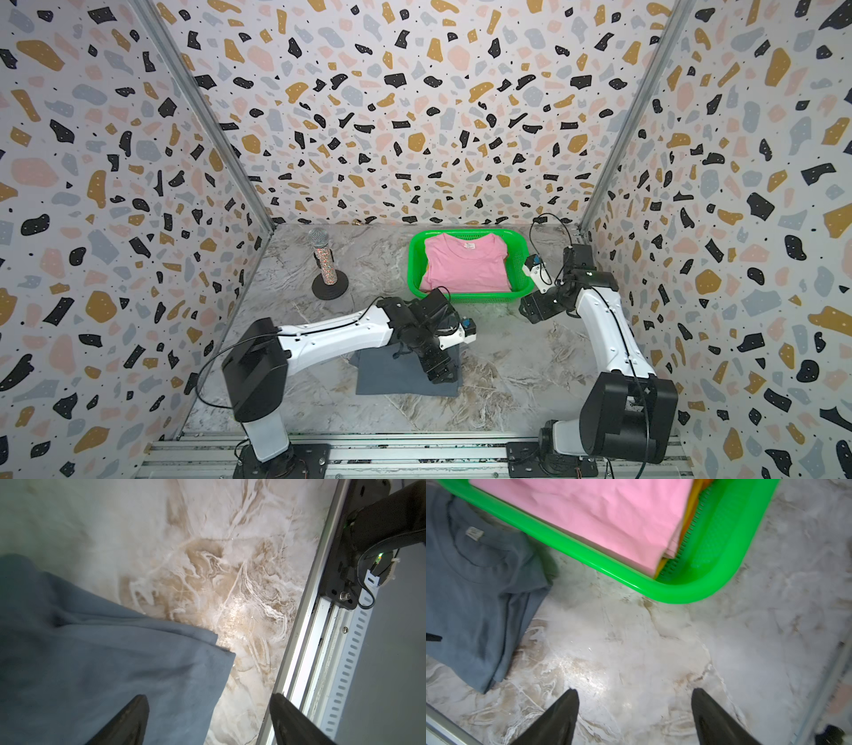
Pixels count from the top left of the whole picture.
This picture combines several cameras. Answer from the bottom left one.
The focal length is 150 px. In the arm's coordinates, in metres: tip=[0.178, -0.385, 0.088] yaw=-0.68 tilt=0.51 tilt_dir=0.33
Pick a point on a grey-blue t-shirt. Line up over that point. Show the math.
Grey-blue t-shirt: at (104, 663)
Spot straight below the gripper: (192, 663)
Gap right in the image ≈ -0.082 m
Gap up in the image ≈ 0.008 m
Image right, in the arm's axes = (cos(yaw), sin(yaw)) = (cos(-0.68), sin(-0.68)) = (0.778, -0.629)
Image up, in the arm's axes = (-sin(yaw), cos(yaw)) = (0.629, 0.778)
Move = gap right * image right + gap up * image up = -0.082 * (0.778, -0.629) + 0.008 * (0.629, 0.778) = (-0.059, 0.058) m
Goal = tip + move = (0.178, -0.385) + (-0.059, 0.058) = (0.119, -0.327) m
Distance to move = sqrt((-0.059)^2 + 0.058^2) = 0.083 m
Already lined up (within 0.02 m)? 0.083 >= 0.02, so no
